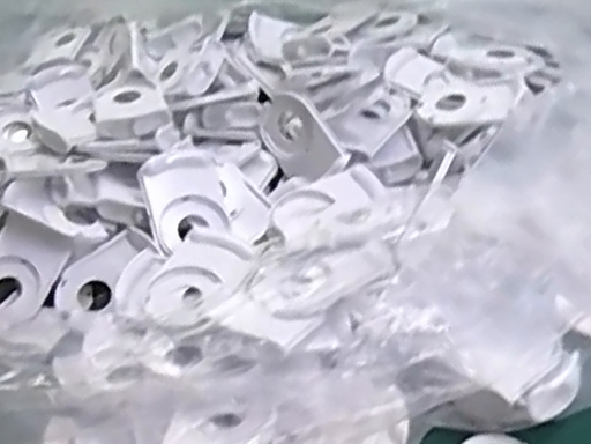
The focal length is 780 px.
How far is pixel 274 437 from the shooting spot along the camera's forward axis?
42.2 cm

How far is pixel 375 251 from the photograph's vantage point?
51.3cm

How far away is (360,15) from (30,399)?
0.486m

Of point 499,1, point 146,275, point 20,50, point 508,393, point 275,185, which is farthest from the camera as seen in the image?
point 20,50

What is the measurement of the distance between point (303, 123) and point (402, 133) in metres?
0.077

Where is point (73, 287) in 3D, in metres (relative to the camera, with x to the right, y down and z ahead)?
(-0.156, 0.045, 0.540)

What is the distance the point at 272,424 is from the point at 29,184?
274 millimetres

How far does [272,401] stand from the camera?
1.377 ft

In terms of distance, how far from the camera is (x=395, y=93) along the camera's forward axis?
64.3cm

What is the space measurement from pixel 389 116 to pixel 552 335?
228 mm

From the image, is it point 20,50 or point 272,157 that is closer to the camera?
point 272,157

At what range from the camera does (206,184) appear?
573mm

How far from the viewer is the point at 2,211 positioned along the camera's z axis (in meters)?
0.564

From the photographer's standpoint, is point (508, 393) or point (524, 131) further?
point (524, 131)

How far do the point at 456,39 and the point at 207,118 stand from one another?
238 mm

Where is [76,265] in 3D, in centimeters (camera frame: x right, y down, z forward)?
(-15.6, 3.0, 54.7)

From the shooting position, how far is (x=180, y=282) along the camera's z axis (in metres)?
0.520

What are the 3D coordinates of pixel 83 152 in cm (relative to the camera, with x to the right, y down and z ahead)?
(-16.7, -5.5, 60.2)

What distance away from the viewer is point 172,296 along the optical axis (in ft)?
1.681

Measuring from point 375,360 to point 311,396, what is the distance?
0.041 meters

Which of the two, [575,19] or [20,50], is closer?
[575,19]

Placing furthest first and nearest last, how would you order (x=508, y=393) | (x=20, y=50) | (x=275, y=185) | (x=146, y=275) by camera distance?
1. (x=20, y=50)
2. (x=275, y=185)
3. (x=146, y=275)
4. (x=508, y=393)

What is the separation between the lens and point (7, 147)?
2.038 feet
